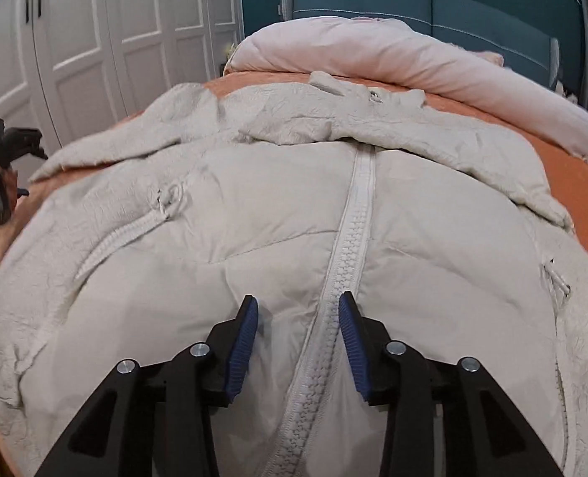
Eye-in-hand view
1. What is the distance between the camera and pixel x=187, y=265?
5.1 inches
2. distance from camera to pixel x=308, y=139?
9.4 inches
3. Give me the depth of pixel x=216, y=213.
6.0 inches
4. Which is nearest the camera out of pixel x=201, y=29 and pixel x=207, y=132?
pixel x=207, y=132
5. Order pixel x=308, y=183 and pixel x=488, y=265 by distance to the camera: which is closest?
pixel x=488, y=265
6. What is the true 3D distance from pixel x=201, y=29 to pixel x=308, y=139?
64.8 inches
